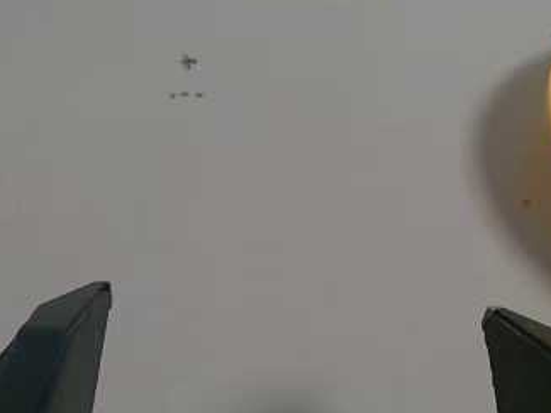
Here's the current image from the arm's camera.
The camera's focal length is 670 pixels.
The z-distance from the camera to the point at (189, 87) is 10.7 in.
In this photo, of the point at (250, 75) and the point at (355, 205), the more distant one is the point at (250, 75).
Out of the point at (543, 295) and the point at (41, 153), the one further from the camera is the point at (41, 153).
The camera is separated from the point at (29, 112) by 10.4 in.
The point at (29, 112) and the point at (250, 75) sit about 3.5 in from each other.
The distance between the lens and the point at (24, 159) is 9.6 in.
